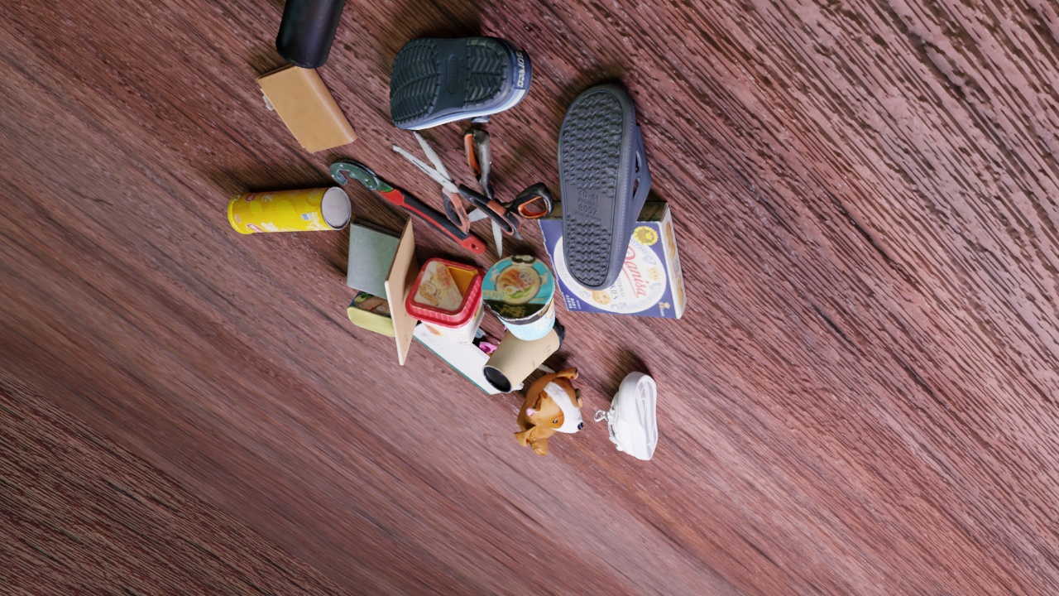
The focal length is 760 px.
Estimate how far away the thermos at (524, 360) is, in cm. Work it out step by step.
Edge pixels: (488, 382), (556, 318)
Actual span across the line of sight ≈ 15.4 cm
Apparent span = sqrt((556 - 488)^2 + (382 - 318)^2) = 93 px
Depth = focal length * actual span / apparent span = 760 * 15.4 / 93 = 125.8 cm
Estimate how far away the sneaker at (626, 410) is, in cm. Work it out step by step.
Edge pixels: (635, 371), (636, 458)
Actual span across the line of sight ≈ 15.1 cm
Apparent span = sqrt((636 - 635)^2 + (458 - 371)^2) = 87 px
Depth = focal length * actual span / apparent span = 760 * 15.1 / 87 = 131.9 cm
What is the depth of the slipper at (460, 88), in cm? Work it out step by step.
Edge pixels: (389, 85), (531, 80)
Actual span across the line of sight ≈ 17.4 cm
Apparent span = sqrt((531 - 389)^2 + (85 - 80)^2) = 142 px
Depth = focal length * actual span / apparent span = 760 * 17.4 / 142 = 93.1 cm
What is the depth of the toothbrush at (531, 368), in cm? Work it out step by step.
Edge pixels: (481, 343), (560, 345)
Actual span across the line of sight ≈ 14.3 cm
Apparent span = sqrt((560 - 481)^2 + (345 - 343)^2) = 79 px
Depth = focal length * actual span / apparent span = 760 * 14.3 / 79 = 137.6 cm
